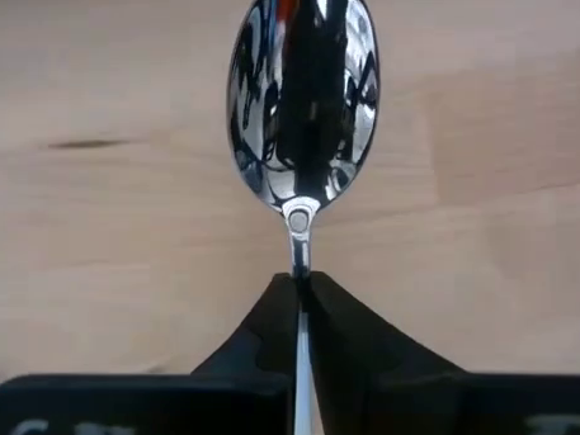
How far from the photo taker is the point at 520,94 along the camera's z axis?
146 mm

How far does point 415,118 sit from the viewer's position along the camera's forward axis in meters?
0.145

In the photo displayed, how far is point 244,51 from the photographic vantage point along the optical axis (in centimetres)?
10.3

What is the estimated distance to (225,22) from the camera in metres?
0.141

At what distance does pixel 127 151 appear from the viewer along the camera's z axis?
143 mm

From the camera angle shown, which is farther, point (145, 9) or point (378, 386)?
point (145, 9)

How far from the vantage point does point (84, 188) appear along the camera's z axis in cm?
14.3

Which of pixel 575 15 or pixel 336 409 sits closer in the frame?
pixel 336 409

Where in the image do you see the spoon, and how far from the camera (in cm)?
(302, 94), 10.1 cm

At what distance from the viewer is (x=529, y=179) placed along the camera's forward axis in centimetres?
14.8

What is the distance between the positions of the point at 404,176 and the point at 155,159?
0.088 m

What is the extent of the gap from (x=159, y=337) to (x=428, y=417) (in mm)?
127

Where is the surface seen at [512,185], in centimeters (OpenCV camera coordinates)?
(7.6, -1.1, 14.8)

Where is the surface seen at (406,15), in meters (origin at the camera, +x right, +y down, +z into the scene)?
(0.039, -0.069, 0.143)

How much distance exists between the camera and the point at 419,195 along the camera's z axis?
147mm

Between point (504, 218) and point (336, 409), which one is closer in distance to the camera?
point (336, 409)

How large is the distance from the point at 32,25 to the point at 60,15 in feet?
0.036

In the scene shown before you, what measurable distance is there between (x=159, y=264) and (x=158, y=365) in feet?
0.126
